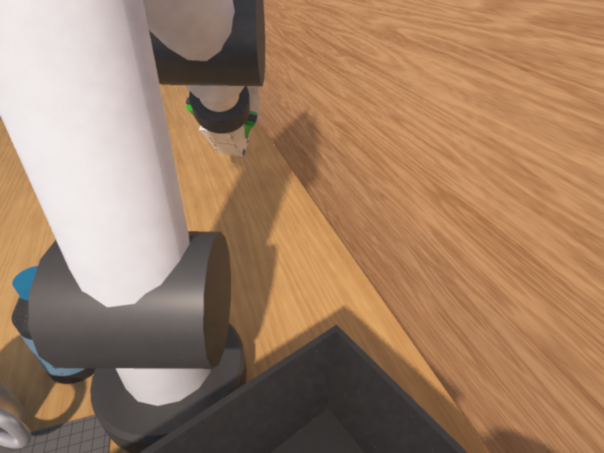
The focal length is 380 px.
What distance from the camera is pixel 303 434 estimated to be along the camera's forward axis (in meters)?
0.34

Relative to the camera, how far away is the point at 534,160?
35.4 cm

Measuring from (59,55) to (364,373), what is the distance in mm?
264

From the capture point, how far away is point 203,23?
1.055 feet

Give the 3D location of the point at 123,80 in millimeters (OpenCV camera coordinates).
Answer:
(-89, -73, 189)

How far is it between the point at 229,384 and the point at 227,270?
0.10 metres

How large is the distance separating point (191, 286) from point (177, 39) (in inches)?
8.77

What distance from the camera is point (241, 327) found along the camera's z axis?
442 millimetres

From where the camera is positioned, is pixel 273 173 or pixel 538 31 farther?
pixel 273 173

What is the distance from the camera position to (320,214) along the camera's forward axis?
62.4cm

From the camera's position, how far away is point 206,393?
13.35 inches

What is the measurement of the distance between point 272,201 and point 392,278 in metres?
0.25

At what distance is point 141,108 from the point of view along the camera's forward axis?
202mm

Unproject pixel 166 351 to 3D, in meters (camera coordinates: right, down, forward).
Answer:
(-0.094, 0.086, 0.263)

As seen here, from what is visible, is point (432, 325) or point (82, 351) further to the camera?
point (432, 325)

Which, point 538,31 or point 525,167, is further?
point 525,167

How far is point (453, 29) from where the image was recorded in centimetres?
41.5

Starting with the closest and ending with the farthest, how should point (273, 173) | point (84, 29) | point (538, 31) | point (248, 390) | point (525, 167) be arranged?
point (84, 29) < point (248, 390) < point (538, 31) < point (525, 167) < point (273, 173)

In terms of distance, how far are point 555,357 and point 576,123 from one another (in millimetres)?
225

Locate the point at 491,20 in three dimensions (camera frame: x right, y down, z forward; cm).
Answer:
(18.4, -20.0, 36.7)

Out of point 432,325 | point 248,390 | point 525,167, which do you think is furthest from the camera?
point 432,325

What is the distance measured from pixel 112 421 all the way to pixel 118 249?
7.14 inches

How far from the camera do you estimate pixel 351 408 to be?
12.60 inches
